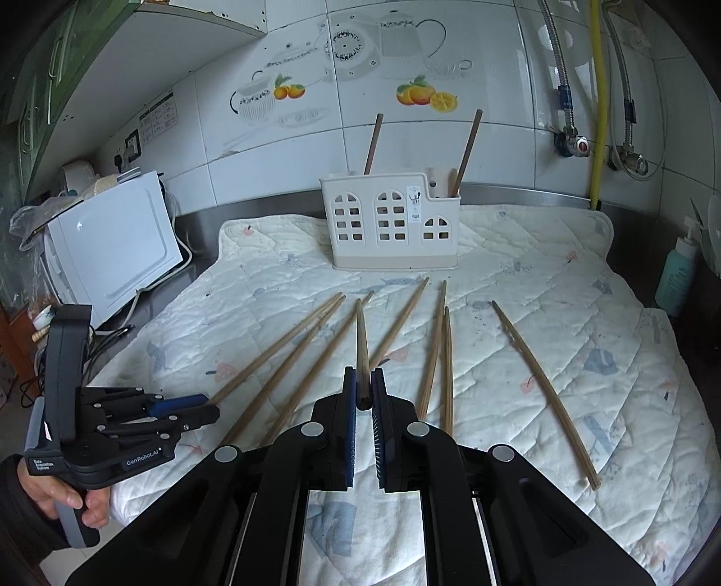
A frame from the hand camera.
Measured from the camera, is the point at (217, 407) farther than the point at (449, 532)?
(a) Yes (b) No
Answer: a
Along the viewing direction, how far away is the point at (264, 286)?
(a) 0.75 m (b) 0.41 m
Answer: b
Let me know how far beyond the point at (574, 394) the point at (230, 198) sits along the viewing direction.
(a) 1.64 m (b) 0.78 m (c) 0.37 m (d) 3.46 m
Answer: c
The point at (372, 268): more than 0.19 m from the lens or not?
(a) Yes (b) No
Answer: a
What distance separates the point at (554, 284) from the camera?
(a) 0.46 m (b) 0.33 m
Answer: b
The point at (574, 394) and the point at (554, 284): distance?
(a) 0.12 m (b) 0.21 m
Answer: b
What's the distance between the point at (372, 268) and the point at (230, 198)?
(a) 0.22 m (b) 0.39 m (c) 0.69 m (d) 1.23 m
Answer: b
